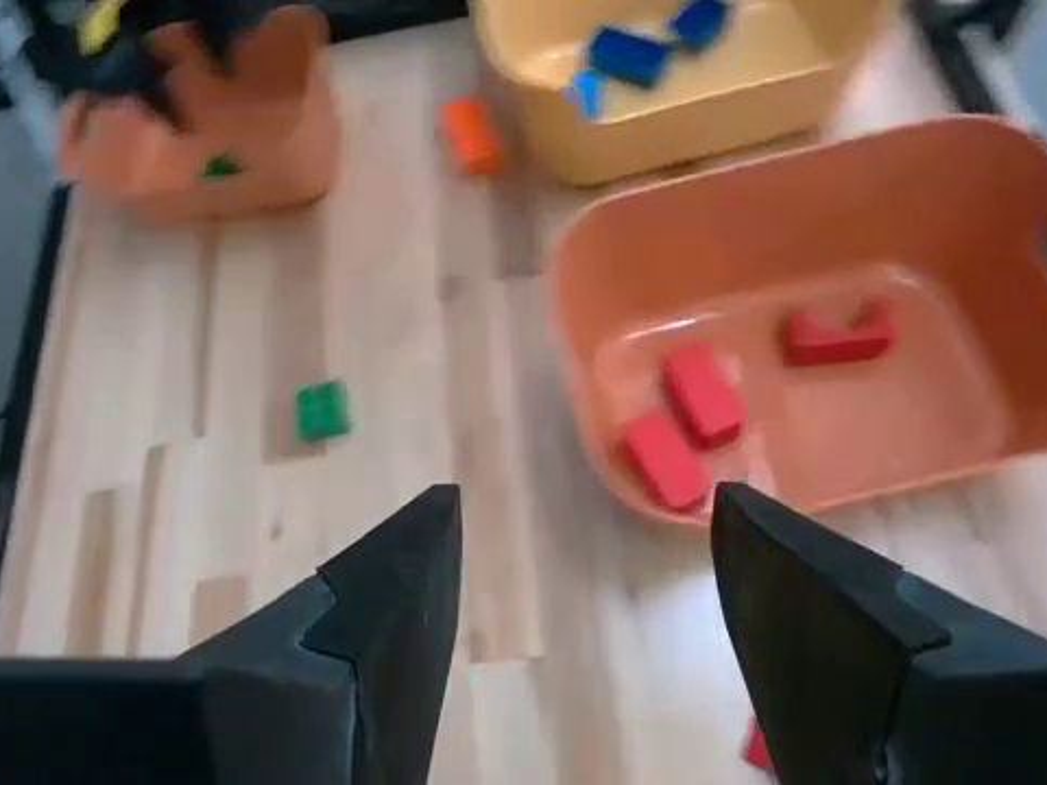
Prompt: Tell me how long the red block @ x=662, y=454 is, end to end. Give it in centimetres. Return JSON.
Response: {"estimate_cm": 6.0}

Prompt: Not the length, the width: how wide is the red block @ x=662, y=454 (centimetres)? Return JSON.
Response: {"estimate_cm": 3.4}

Prompt: How far away does the green block @ x=321, y=402 sit from the point where this was shot (centimetres)? Return JSON.
Response: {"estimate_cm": 47.6}

